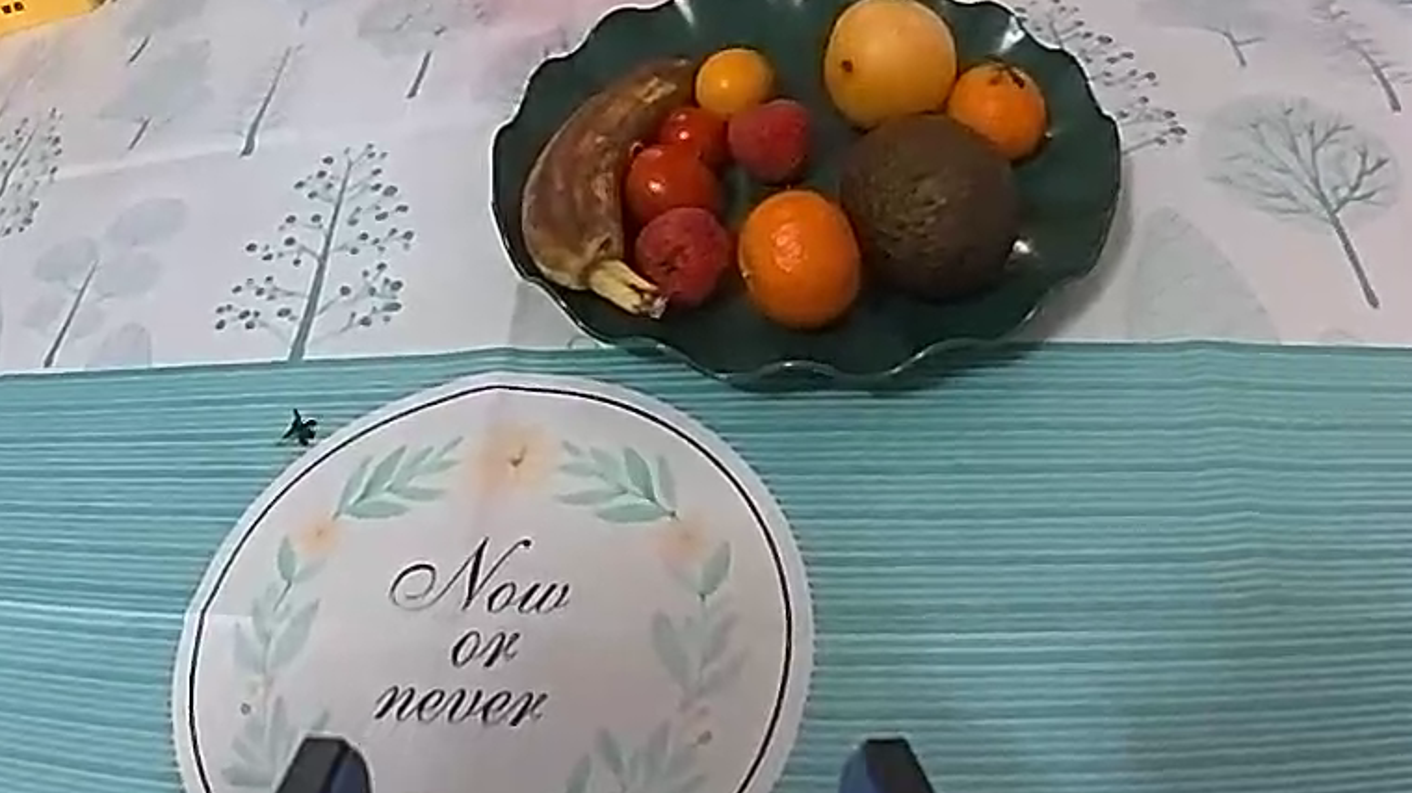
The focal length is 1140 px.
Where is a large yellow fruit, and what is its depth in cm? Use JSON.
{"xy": [892, 56], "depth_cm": 39.6}
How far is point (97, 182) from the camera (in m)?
0.529
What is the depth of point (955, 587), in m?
0.326
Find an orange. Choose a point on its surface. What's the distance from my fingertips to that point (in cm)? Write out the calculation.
Where the fingertips would meet: at (612, 780), depth ~ 12.9 cm
Orange: at (799, 260), depth ~ 35.7 cm
Ahead = object depth - fingertip depth = 35.7 - 12.9 = 22.8 cm
Right of the fingertips ~ 6.2 cm
Down from the fingertips ~ -10.3 cm
Distance = sqrt(ahead**2 + right**2 + down**2) = sqrt(22.8**2 + 6.2**2 + (-10.3)**2) = 25.8 cm
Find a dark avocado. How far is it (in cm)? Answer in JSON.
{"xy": [935, 205], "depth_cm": 34.2}
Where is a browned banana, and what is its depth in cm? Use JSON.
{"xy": [582, 186], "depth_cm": 38.9}
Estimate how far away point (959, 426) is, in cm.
35.8
